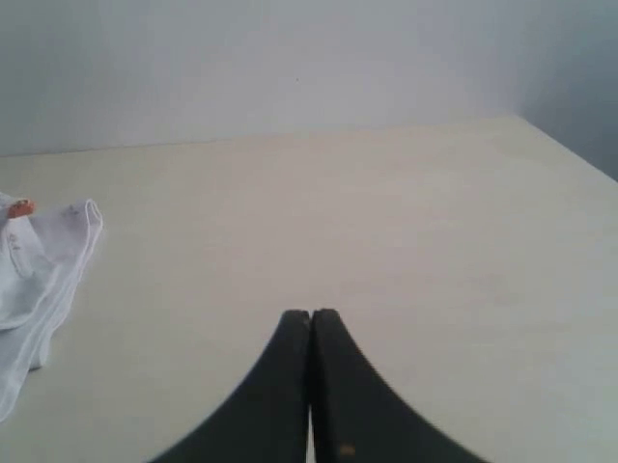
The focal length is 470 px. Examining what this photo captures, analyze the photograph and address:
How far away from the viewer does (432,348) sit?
0.35m

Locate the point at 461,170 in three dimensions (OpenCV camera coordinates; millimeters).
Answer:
(190, -54, 589)

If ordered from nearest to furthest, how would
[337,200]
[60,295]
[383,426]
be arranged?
[383,426], [60,295], [337,200]

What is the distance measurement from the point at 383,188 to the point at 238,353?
280 mm

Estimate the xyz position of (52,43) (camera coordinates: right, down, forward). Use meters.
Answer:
(-0.308, -0.206, 0.582)

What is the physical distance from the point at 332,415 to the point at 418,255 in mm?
385

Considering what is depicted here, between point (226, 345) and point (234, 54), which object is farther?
point (234, 54)

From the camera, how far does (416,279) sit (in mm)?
416

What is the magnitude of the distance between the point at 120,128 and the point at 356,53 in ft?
1.11

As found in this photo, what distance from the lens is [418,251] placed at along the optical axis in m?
0.45

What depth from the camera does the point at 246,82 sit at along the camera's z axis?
64.2cm

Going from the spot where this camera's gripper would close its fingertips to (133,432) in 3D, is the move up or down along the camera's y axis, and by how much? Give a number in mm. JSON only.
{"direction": "down", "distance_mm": 102}

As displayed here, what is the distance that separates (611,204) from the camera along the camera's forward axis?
51.3cm

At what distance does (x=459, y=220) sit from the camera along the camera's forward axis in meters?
0.49

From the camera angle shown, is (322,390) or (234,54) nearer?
(322,390)

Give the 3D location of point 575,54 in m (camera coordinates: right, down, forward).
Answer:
(0.382, -0.226, 0.683)

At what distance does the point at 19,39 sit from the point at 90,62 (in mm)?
79

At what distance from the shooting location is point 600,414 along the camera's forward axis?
30.0 cm

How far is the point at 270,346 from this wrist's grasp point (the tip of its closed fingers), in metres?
0.03

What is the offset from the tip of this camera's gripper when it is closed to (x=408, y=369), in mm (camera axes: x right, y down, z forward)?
(69, 75, 213)

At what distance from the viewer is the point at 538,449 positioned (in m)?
0.28

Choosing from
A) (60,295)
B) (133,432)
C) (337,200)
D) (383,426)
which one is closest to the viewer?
(383,426)

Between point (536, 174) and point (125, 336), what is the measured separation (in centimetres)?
48.4

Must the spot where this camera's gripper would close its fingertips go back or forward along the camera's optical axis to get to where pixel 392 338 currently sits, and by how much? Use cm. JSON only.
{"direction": "forward", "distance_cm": 23.8}

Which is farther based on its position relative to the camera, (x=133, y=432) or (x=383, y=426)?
(x=133, y=432)

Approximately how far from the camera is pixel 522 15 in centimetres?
63.8

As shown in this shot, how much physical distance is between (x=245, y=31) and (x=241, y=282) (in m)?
0.34
